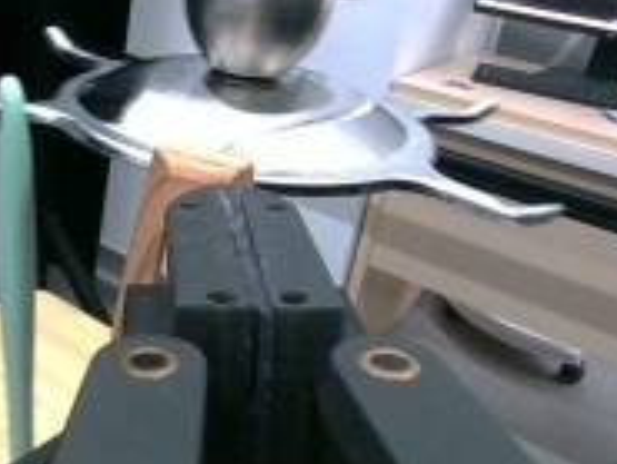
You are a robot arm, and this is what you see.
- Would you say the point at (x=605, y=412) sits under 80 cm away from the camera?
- no
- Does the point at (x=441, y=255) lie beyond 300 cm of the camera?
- no
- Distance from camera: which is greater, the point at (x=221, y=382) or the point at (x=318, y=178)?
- the point at (x=318, y=178)
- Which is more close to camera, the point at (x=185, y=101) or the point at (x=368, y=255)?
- the point at (x=185, y=101)
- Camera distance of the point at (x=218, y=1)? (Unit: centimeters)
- 14.5 cm
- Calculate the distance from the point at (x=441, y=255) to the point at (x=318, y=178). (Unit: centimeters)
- 149.1 cm
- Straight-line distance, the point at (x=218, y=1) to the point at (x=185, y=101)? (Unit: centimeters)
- 2.2 cm
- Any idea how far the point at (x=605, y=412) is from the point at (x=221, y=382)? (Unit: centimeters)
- 199.9 cm
